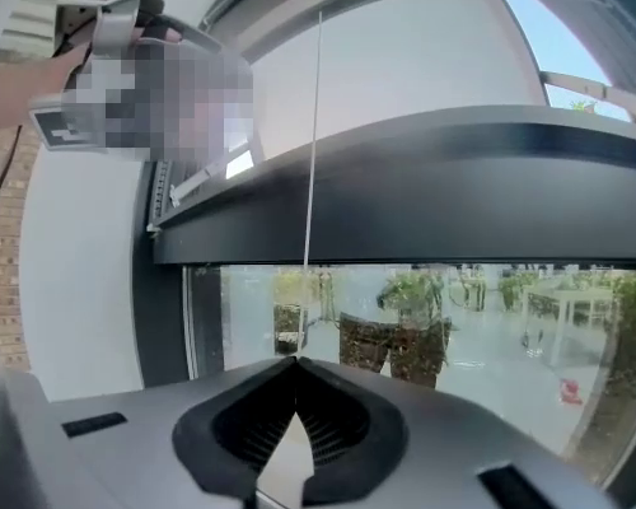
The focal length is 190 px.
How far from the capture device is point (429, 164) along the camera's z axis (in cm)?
11.1

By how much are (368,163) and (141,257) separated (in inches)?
17.94

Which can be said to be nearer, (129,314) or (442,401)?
(442,401)

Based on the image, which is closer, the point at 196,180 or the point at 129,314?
the point at 129,314

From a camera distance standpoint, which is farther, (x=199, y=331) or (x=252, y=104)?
(x=252, y=104)

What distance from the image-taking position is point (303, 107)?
0.476 meters

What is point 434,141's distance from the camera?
104 millimetres

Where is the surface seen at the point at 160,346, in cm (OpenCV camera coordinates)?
(-36.2, 21.5, 33.3)

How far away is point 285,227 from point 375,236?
0.077 metres

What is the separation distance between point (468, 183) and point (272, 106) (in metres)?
0.625

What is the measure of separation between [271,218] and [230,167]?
0.454m

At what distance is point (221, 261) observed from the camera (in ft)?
0.682

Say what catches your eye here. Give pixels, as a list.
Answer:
- thin pale pull cord [314,126]

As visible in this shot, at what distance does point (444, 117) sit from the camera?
0.309 ft

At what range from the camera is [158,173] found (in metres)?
0.323

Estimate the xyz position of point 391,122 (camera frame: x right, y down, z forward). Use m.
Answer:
(0.048, -0.084, 0.108)

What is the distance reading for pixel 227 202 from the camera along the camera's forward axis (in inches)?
7.95

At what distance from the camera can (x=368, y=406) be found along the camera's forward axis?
57 millimetres
